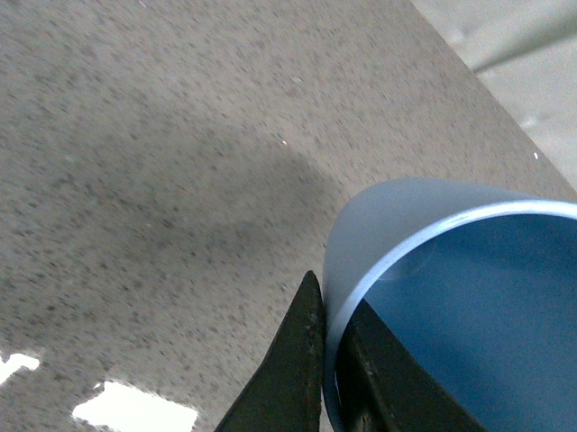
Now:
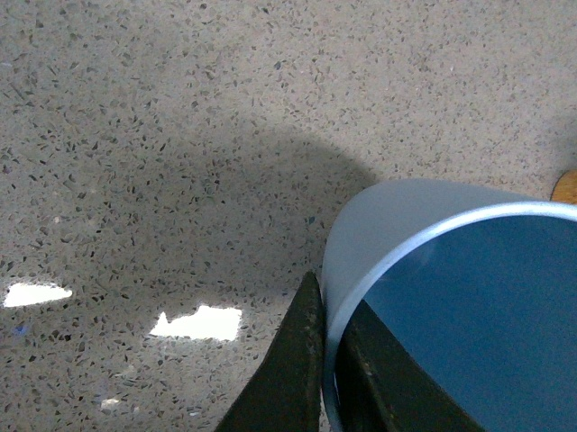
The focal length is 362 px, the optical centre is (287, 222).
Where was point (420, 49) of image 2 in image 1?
hidden
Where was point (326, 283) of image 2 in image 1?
on the gripper
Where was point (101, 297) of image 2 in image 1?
out of view
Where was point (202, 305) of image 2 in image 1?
out of view
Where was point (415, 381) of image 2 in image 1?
on the gripper
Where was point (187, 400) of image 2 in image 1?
out of view
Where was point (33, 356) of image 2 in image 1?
out of view
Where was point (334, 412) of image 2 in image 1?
on the gripper
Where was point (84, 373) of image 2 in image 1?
out of view
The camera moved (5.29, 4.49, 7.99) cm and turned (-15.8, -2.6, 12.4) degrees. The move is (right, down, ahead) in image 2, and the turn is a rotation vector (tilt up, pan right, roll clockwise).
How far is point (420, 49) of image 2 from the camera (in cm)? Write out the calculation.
Match in image 1: hidden, so can't triangulate
Depth by eye ≈ 20.5 cm
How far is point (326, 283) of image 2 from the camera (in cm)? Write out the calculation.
Match in image 1: it moves with the camera, so can't triangulate
Depth by eye ≈ 8.9 cm
